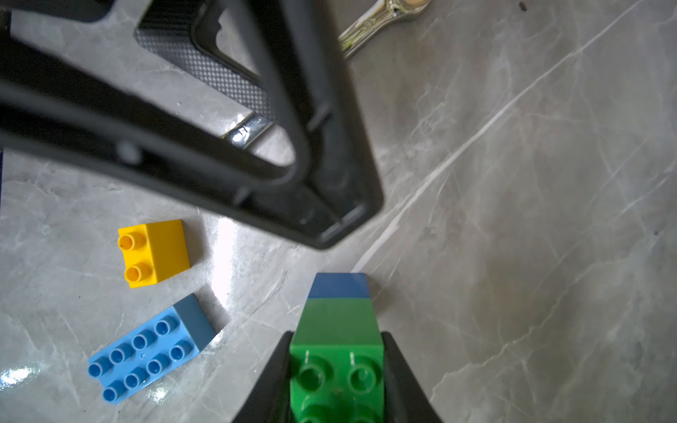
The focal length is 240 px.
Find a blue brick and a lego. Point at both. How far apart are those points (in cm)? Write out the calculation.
Blue brick: pixel (332, 285), depth ≈ 13.4 cm
Lego: pixel (177, 333), depth ≈ 14.2 cm
Difference across the image ≈ 9.7 cm
Depth difference = 14.2 - 13.4 = 0.8 cm
Straight-line distance = √(difference across the image² + depth difference²) = √(9.7² + 0.8²) = 9.7 cm
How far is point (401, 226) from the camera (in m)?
0.153
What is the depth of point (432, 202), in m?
0.152
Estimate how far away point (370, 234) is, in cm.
15.4
